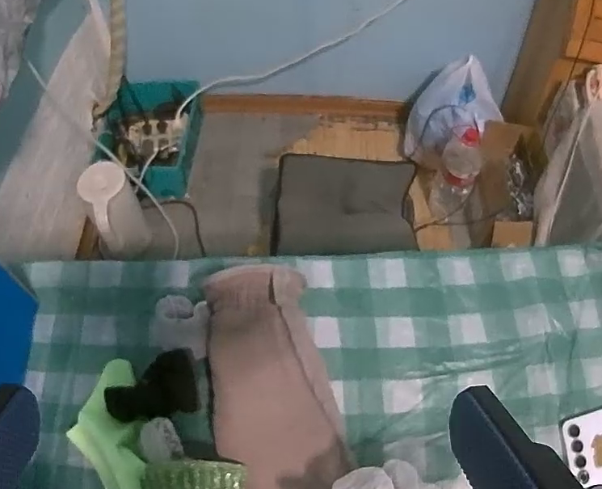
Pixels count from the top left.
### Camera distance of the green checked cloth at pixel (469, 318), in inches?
17.7

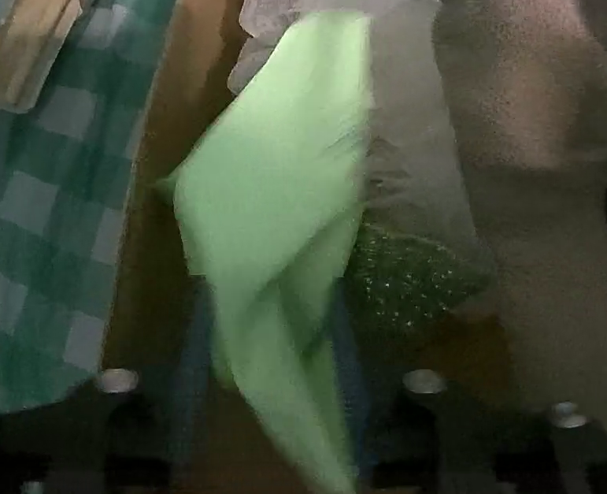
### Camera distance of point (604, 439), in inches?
2.6

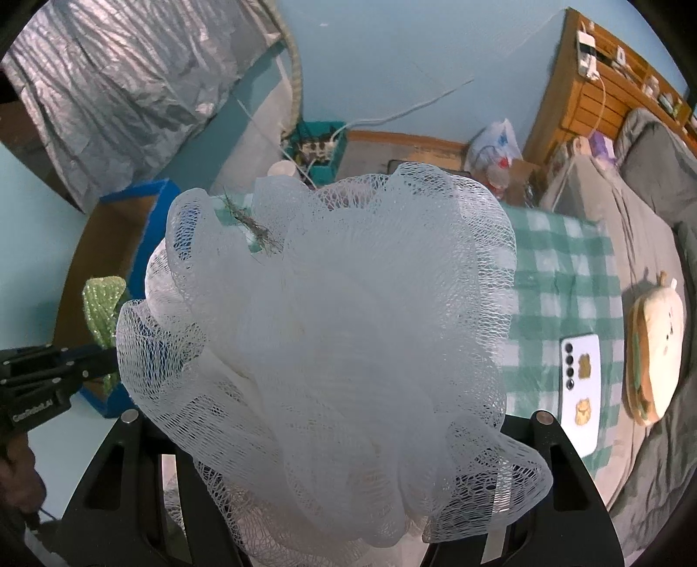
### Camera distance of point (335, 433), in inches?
2.2

